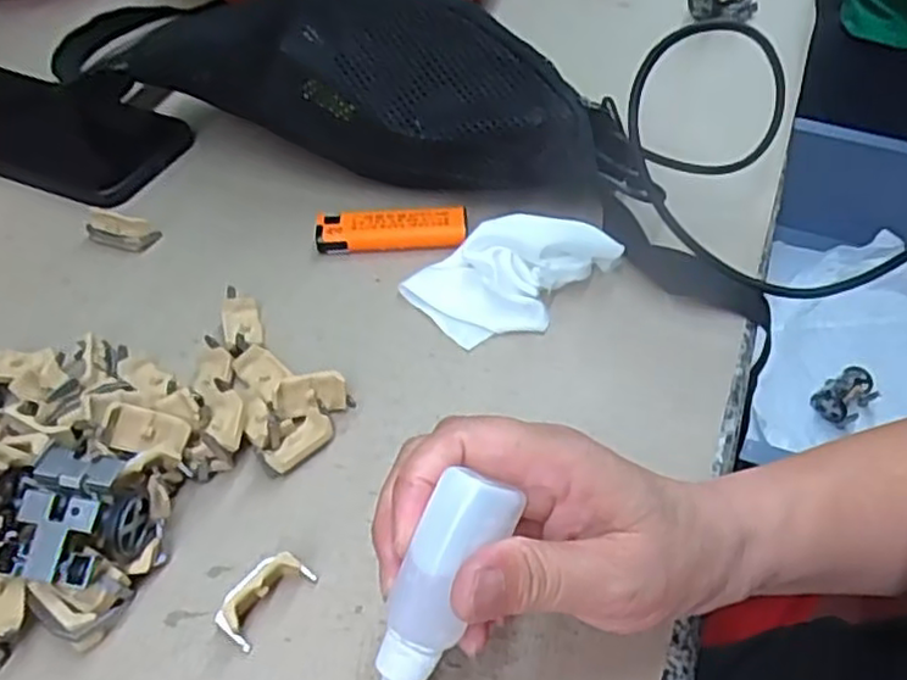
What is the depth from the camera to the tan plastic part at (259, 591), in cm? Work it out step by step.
Opposite edges: (299, 559), (226, 635)
Real span across the view ≈ 3.9 cm
Span in the image = √((299 - 226)² + (635 - 559)²) = 105 px
Focal length ≈ 800 px
Depth = focal length × real span / span in the image = 800 × 3.9 / 105 = 29.7 cm
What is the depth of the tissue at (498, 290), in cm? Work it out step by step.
Opposite edges: (443, 334), (592, 224)
Real span across the view ≈ 9.3 cm
Span in the image = √((592 - 443)² + (334 - 224)²) = 185 px
Depth = focal length × real span / span in the image = 800 × 9.3 / 185 = 40.2 cm
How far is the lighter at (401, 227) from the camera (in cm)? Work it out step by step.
Opposite edges: (315, 234), (467, 227)
Real span across the view ≈ 8.4 cm
Span in the image = √((467 - 315)² + (234 - 227)²) = 152 px
Depth = focal length × real span / span in the image = 800 × 8.4 / 152 = 44.2 cm
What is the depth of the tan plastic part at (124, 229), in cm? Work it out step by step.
Opposite edges: (85, 224), (159, 240)
Real span across the view ≈ 4.1 cm
Span in the image = √((159 - 85)² + (240 - 224)²) = 76 px
Depth = focal length × real span / span in the image = 800 × 4.1 / 76 = 43.2 cm
